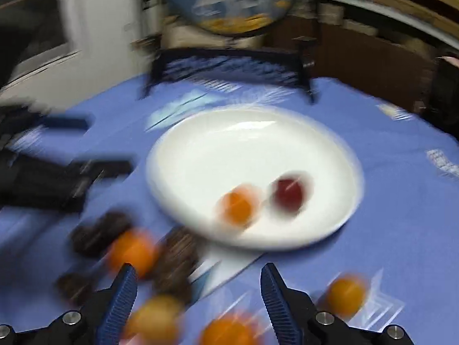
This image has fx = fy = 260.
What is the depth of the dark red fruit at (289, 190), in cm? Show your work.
Real size: about 3.7 cm
Opposite edges: (287, 212), (291, 176)
Size in the image = sqrt((291 - 287)^2 + (212 - 176)^2) = 36 px
Depth = focal length * real size / size in the image = 260 * 3.7 / 36 = 26.7 cm
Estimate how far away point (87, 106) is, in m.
0.510
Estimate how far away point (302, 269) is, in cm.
23.1
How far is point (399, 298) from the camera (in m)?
0.191
